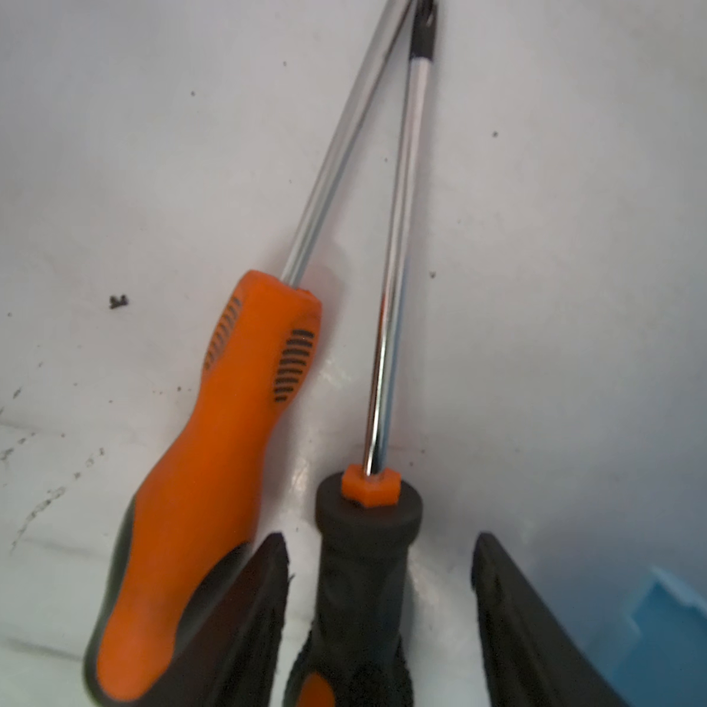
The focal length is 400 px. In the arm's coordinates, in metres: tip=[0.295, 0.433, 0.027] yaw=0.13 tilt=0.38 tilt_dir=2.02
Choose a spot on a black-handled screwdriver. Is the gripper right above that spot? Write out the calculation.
Black-handled screwdriver: pixel (364, 569)
Going straight down, the gripper lands at: (372, 560)
Offset right in the picture ≈ 0.000 m
Offset up in the picture ≈ 0.004 m
Picture right, in the arm's axes = (cos(yaw), sin(yaw)) = (cos(0.13), sin(0.13)) = (0.992, 0.130)
Picture up, in the arm's axes = (-sin(yaw), cos(yaw)) = (-0.130, 0.992)
Move = offset right · picture right + offset up · picture up = 0.000 · (0.992, 0.130) + 0.004 · (-0.130, 0.992) = (-0.001, 0.004) m
Goal = tip + move = (0.295, 0.433) + (-0.001, 0.004) = (0.294, 0.437) m
Length of the move = √((-0.001)² + 0.004²) = 0.004 m
Lined up (within 0.02 m)? 0.004 < 0.02, so yes
